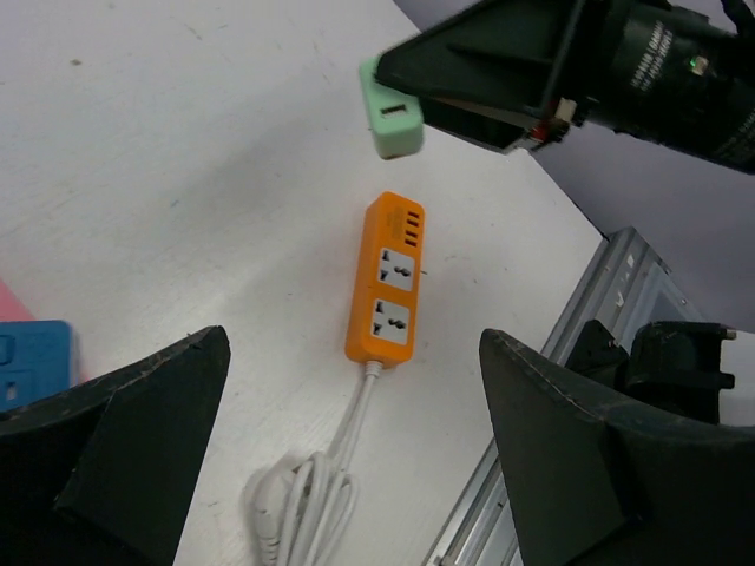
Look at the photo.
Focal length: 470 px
Suppose you skip the green plug at (393, 112) except when it is farther from the camera than the strip at (385, 295). Do you skip the green plug at (393, 112)?

yes

Under the convention that brightness falls off with distance from the lens in a depth image, which object shows up more brightly, the strip at (385, 295) or the green plug at (393, 112)?

the green plug

